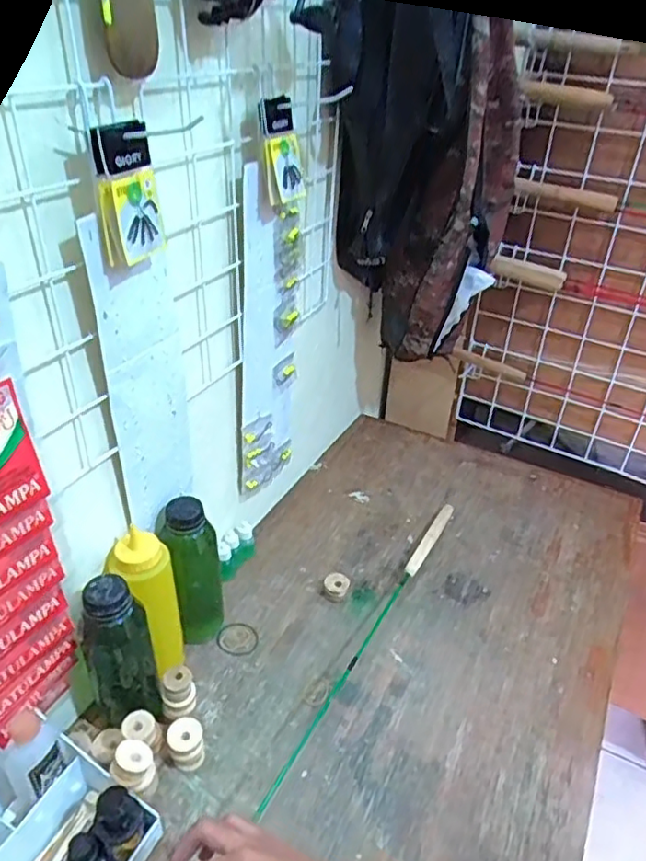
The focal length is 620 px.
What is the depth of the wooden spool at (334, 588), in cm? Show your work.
Edge pixels: (322, 586), (350, 586)
Physical span ≈ 3.6 cm
Span in the image = 350 − 322 = 28 px
Distance = focal length × physical span / span in the image = 620 × 3.6 / 28 = 79.7 cm
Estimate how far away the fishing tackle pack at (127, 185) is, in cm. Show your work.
Edge pixels: (115, 123), (138, 264)
Physical span ≈ 10.8 cm
Span in the image = √((138 − 115)² + (264 − 123)²) = 143 px
Distance = focal length × physical span / span in the image = 620 × 10.8 / 143 = 46.8 cm
